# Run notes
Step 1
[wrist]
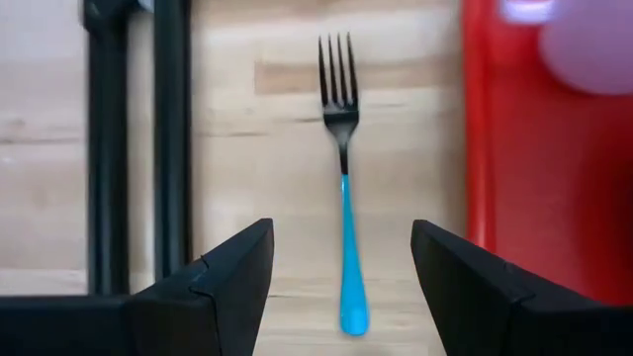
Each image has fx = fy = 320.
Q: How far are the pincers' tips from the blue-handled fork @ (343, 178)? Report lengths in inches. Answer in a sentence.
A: It's 4.8 inches.
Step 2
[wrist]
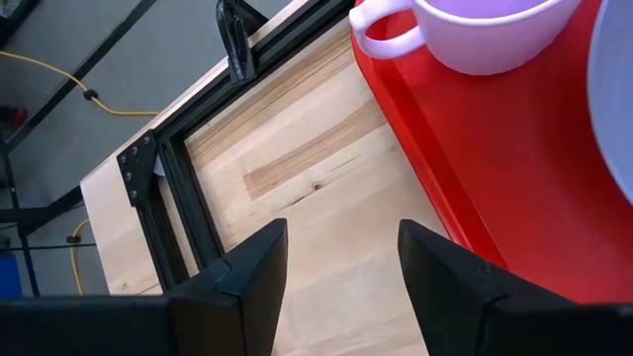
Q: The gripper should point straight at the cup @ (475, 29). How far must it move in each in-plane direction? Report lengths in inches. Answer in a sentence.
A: The offset is 2.4 inches right and 2.8 inches up.
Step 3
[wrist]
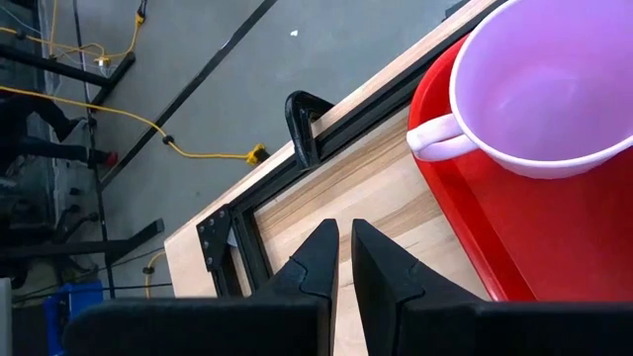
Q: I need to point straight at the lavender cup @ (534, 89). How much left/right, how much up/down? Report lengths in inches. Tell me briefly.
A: Roughly 5.3 inches right and 1.6 inches up.
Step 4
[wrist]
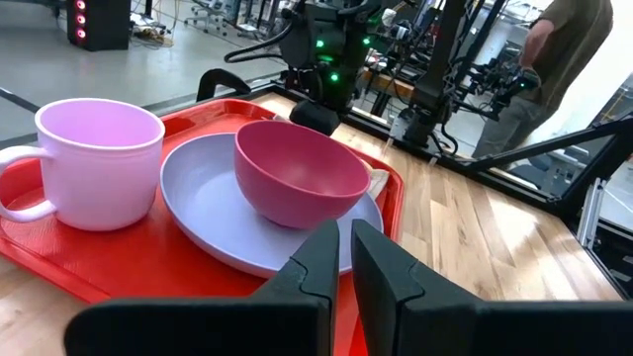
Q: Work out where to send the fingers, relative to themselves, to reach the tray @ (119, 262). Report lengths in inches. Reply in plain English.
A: 6.8 inches left, 3.8 inches down and 4.9 inches forward from the fingertips.
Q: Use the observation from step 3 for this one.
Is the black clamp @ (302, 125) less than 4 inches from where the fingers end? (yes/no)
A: no
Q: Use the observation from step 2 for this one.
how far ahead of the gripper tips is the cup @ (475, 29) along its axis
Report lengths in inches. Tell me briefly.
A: 2.4 inches along the approach axis.
